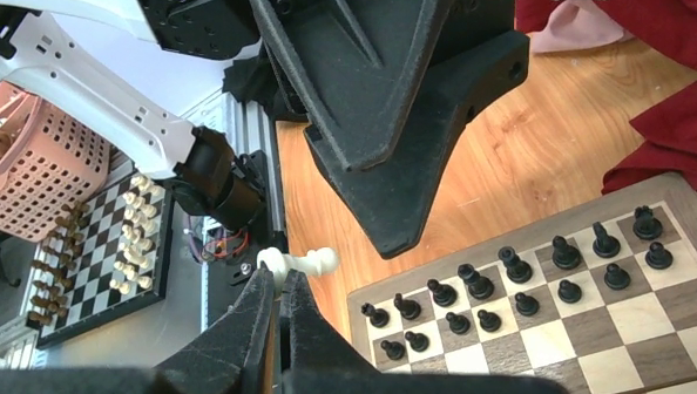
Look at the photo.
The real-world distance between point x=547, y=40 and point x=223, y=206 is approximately 15.5 inches.
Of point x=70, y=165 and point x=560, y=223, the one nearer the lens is point x=560, y=223.
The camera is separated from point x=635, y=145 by 17.7 inches.
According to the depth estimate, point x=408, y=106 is 5.6 inches from the camera.
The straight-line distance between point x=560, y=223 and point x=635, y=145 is 4.0 inches.
